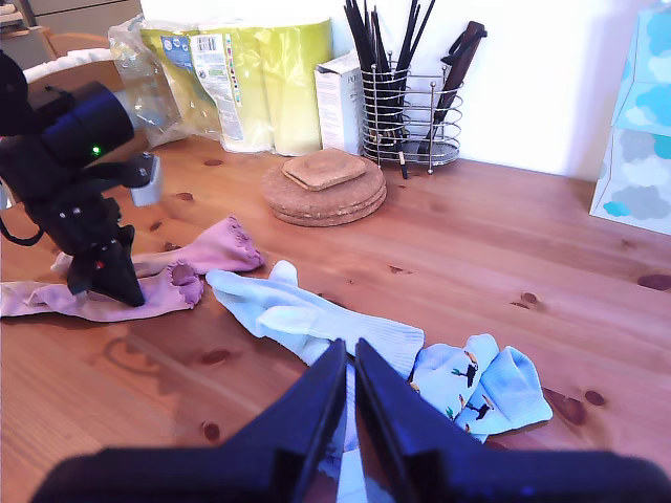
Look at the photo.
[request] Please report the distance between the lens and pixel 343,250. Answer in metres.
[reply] About 0.588 m
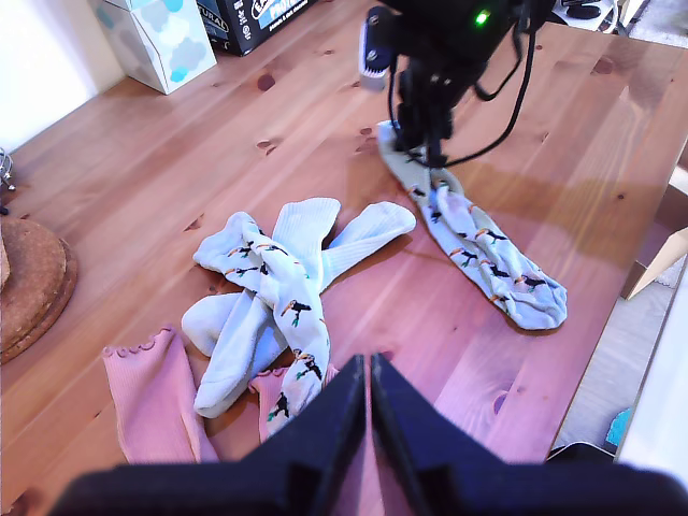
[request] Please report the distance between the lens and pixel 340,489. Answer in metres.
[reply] About 0.091 m
